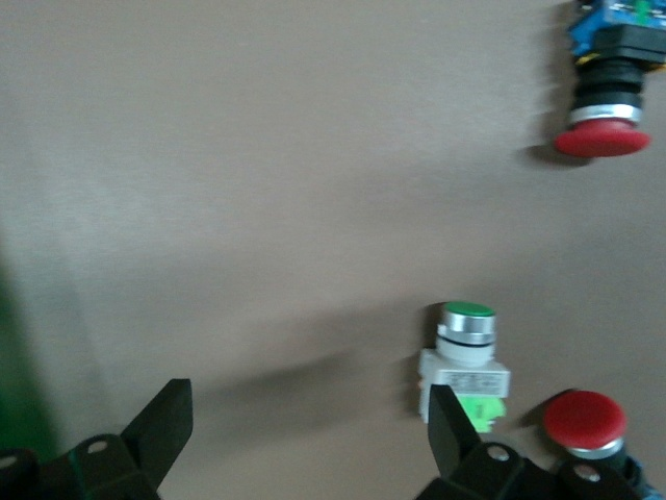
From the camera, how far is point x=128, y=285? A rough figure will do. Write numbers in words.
twenty-one centimetres
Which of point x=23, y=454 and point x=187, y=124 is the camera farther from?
point x=187, y=124
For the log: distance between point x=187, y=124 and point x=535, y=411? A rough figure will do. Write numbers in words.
twenty-four centimetres
